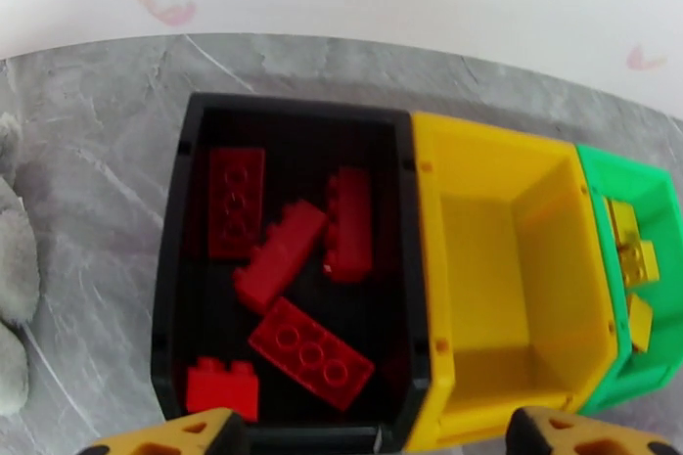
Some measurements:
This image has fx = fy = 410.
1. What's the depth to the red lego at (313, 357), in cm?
21.2 cm
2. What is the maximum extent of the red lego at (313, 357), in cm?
6.5 cm
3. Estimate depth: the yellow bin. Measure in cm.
27.8 cm
